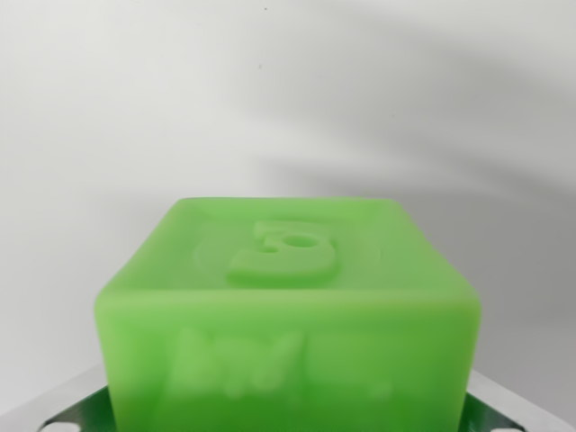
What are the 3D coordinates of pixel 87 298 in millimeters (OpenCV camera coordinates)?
(-90, 35, 200)

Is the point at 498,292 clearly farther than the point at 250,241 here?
Yes

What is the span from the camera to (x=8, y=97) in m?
0.175

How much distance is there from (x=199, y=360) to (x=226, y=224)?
34mm

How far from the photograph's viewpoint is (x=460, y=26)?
168mm

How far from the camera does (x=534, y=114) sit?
178 mm

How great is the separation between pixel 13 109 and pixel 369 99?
13.7cm

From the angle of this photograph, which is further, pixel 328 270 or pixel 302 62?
pixel 302 62

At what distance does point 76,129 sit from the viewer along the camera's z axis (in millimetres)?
179

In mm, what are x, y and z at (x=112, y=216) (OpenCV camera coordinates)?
(-75, 0, 189)

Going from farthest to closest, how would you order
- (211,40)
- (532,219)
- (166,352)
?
(532,219)
(211,40)
(166,352)

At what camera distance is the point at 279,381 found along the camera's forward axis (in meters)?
0.077

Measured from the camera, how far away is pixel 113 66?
6.77 inches

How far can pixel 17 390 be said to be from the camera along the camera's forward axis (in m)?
0.214

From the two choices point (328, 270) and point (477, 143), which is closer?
point (328, 270)

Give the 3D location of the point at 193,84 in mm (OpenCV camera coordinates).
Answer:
(-38, -51, 174)

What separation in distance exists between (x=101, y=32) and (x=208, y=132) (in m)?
0.052

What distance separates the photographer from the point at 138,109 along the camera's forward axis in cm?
17.6

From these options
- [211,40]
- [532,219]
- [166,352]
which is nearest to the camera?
[166,352]

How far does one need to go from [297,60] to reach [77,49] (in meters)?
0.081

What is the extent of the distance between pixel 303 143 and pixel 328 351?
118 mm

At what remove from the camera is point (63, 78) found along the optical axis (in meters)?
0.173
